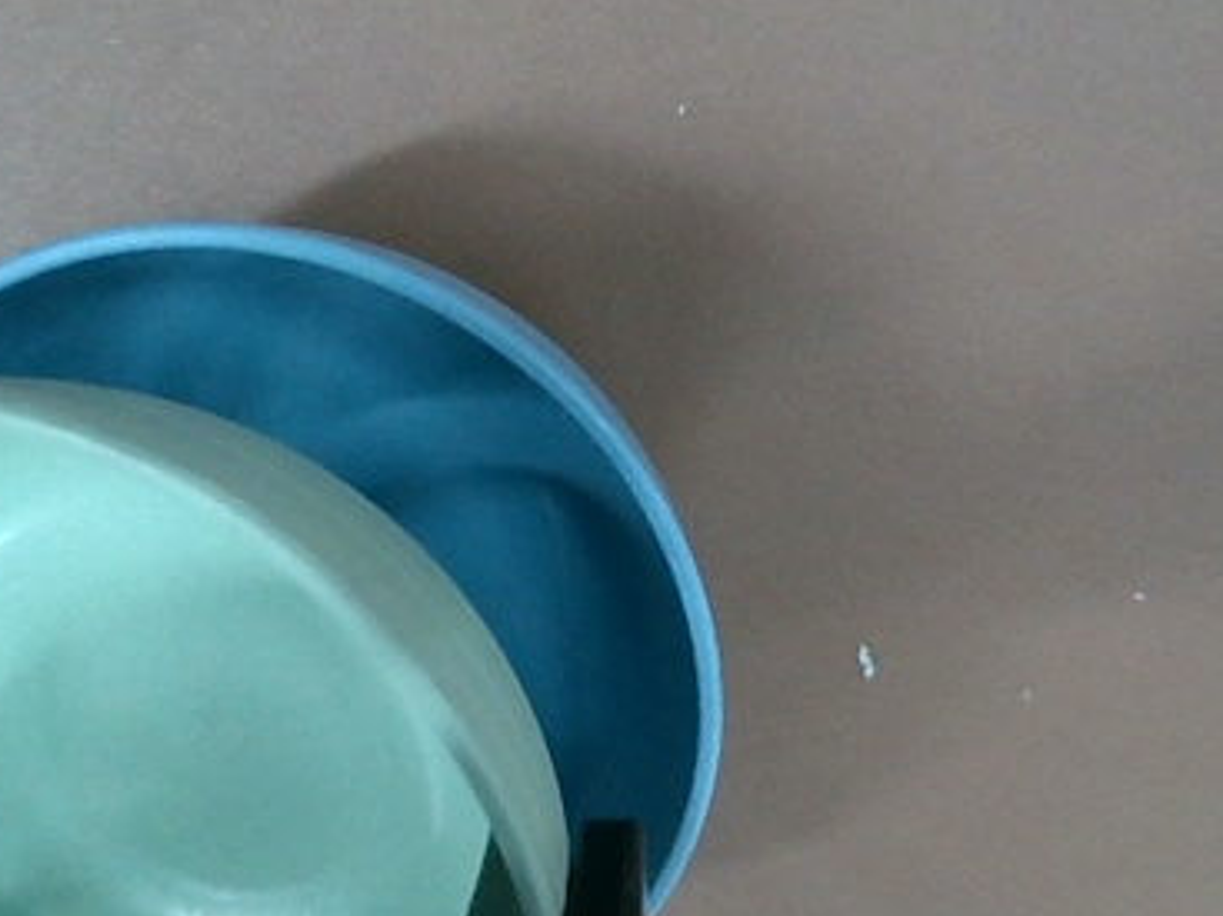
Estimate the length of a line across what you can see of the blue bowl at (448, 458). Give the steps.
Real size ≈ 11.4 cm
Edge pixels: (43, 247), (722, 706)
Size in the image = √((722 − 43)² + (706 − 247)²) = 820 px
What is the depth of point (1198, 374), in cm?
20.6
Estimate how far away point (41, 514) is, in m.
0.169
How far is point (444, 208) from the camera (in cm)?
20.8
